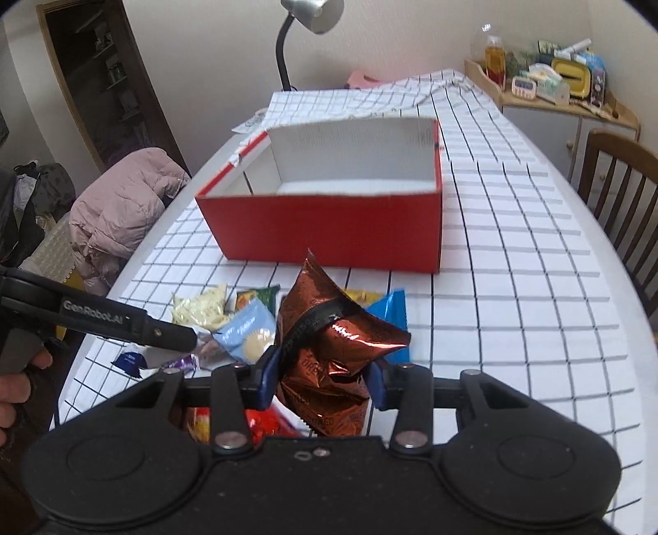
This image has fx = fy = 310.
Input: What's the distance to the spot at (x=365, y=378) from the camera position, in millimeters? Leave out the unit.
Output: 115
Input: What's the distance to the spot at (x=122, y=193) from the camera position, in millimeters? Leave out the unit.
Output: 905
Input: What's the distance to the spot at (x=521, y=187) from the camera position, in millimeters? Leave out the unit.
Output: 397
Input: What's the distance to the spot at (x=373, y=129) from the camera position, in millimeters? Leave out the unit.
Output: 415
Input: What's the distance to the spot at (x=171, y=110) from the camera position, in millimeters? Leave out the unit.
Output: 1084
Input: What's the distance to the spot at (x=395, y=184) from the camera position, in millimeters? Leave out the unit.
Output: 459
